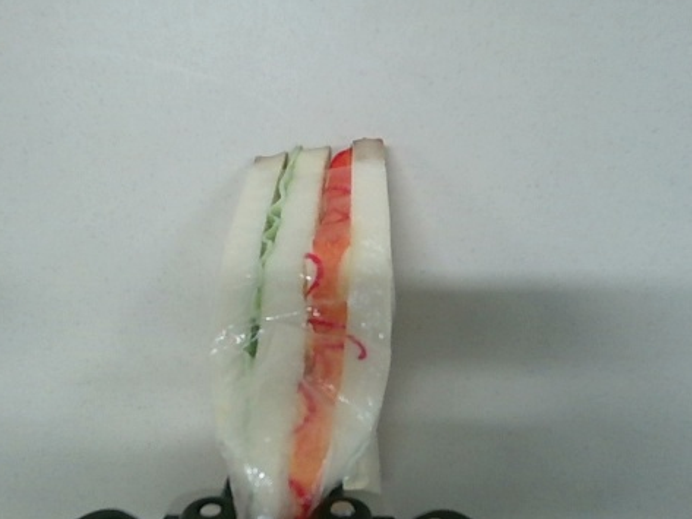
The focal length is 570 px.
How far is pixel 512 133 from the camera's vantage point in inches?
8.08

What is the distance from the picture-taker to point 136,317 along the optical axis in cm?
21.5

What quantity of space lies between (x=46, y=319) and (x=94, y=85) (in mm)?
90

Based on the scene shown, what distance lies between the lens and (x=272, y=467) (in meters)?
0.123

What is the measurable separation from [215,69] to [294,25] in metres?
0.032

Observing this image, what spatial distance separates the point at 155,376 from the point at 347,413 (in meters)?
0.116

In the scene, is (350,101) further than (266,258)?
Yes

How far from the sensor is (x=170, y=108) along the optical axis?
205 millimetres

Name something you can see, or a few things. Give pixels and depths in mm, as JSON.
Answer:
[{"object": "sandwich", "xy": [303, 334], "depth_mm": 144}]

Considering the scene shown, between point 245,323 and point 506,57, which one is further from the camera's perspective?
point 506,57

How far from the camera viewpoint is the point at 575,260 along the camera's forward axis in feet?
0.691

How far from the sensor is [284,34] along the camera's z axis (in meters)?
0.201

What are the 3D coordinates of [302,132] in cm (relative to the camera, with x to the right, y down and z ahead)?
(-1.6, -4.6, 20.6)

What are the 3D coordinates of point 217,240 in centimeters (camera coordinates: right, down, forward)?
(-4.8, -0.7, 21.1)

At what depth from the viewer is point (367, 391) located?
13.5 centimetres

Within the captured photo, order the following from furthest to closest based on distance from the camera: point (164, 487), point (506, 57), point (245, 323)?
1. point (164, 487)
2. point (506, 57)
3. point (245, 323)

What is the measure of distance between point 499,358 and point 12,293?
188 millimetres

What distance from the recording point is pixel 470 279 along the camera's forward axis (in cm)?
21.1
